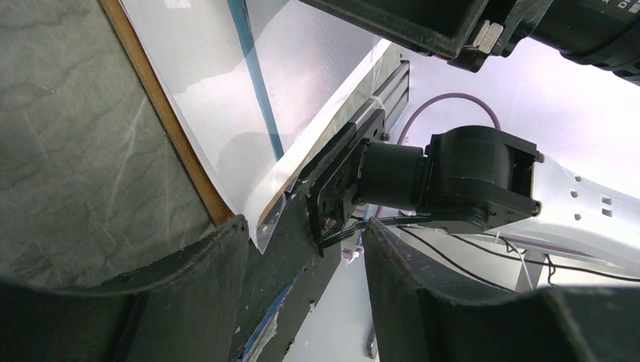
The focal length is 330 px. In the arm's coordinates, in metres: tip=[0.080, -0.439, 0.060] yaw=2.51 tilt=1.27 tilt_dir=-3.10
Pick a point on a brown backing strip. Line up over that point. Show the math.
Brown backing strip: pixel (220, 213)
Going straight down, the gripper lands at: (228, 209)
Offset right in the image ≈ -0.005 m
Offset up in the image ≈ 0.000 m
Image right, in the arm's axes = (cos(yaw), sin(yaw)) = (cos(2.51), sin(2.51)) = (-0.807, 0.590)
Image up, in the arm's axes = (-sin(yaw), cos(yaw)) = (-0.590, -0.807)
Move = offset right × image right + offset up × image up = -0.005 × (-0.807, 0.590) + 0.000 × (-0.590, -0.807) = (0.004, -0.003) m
Target = tip + move = (0.080, -0.439) + (0.004, -0.003) = (0.084, -0.442) m
Distance to move = √(0.004² + (-0.003)²) = 0.005 m
Lined up before the move (within 0.02 m)? 0.005 < 0.02, so yes
